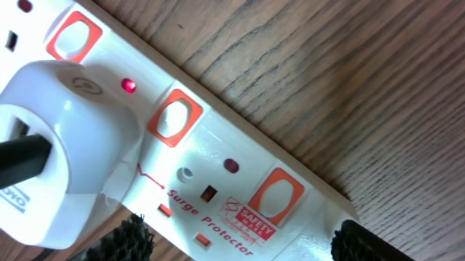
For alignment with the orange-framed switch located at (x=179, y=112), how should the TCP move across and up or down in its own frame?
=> left by 2.8 cm, up by 3.7 cm
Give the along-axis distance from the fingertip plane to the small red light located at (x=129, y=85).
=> about 3.4 cm
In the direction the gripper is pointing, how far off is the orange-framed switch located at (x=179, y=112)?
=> about 3.0 cm
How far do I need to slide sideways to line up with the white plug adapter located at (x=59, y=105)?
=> left by 5.7 cm
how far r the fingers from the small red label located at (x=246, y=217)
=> about 1.4 cm
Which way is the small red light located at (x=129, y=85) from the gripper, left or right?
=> left
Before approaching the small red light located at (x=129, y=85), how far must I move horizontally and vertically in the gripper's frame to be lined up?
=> left by 5.0 cm, up by 4.8 cm
